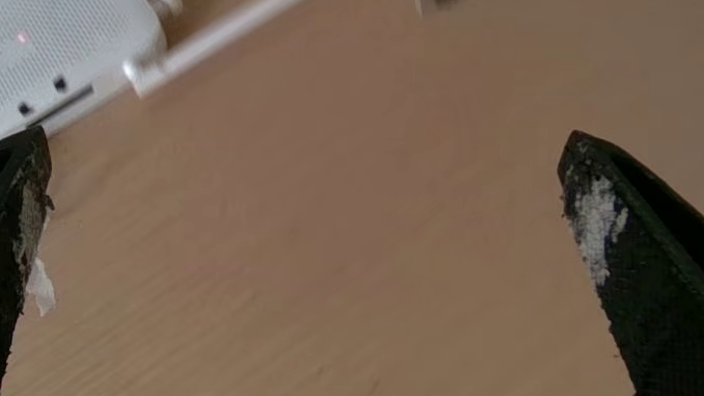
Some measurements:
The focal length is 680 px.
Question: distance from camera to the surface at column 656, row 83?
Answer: It's roughly 18.5 in from the lens.

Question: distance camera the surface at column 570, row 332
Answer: It's roughly 16.2 in from the lens.

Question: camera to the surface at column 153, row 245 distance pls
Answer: The camera is 17.1 in from the surface at column 153, row 245.

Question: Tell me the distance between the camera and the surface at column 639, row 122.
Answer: Estimated at 18.2 in.

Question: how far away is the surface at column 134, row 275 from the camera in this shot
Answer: Estimated at 16.8 in.

